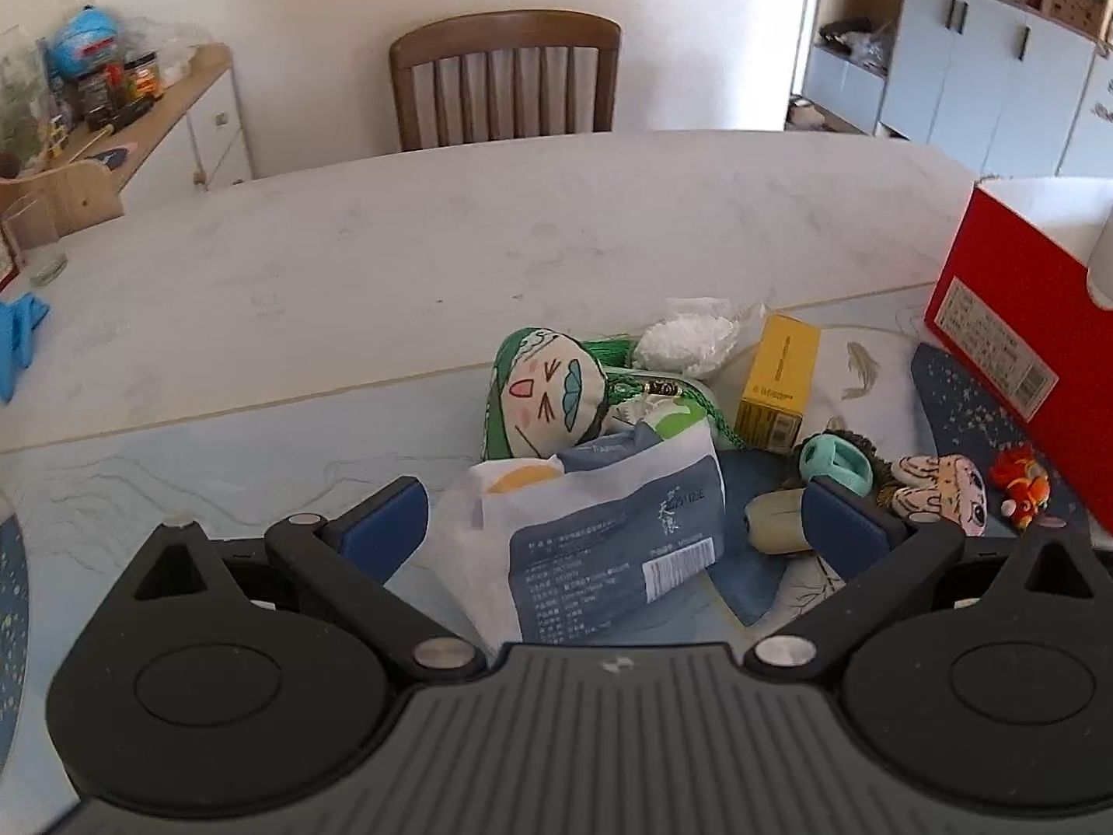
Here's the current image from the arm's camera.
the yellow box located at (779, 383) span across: 31 millimeters.
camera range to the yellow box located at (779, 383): 270 millimeters.
